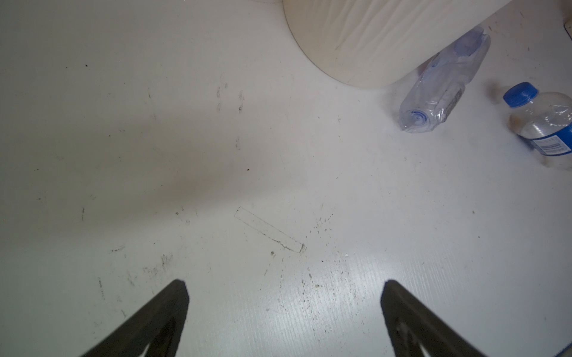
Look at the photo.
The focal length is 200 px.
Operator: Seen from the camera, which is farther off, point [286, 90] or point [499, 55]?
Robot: point [499, 55]
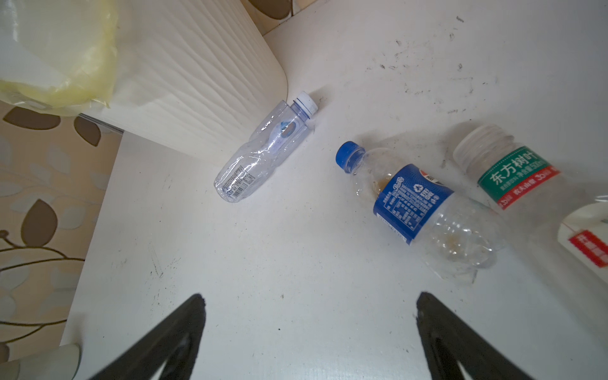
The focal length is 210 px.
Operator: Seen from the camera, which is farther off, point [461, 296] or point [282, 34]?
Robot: point [282, 34]
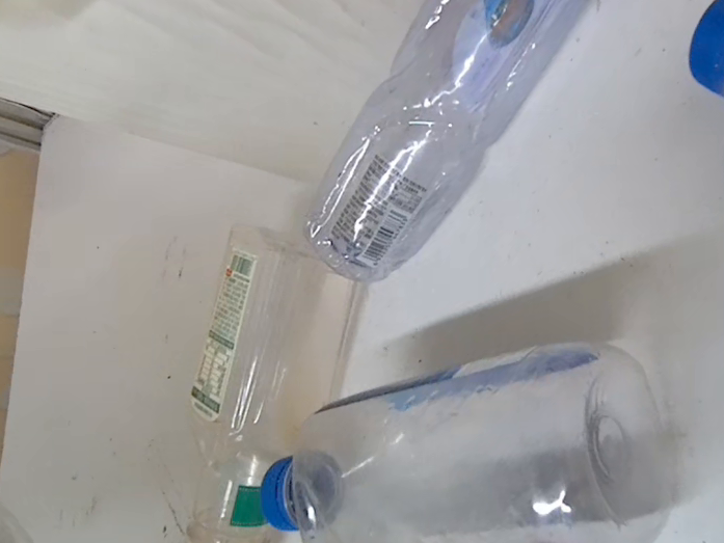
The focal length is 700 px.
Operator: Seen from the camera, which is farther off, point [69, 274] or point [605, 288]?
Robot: point [69, 274]
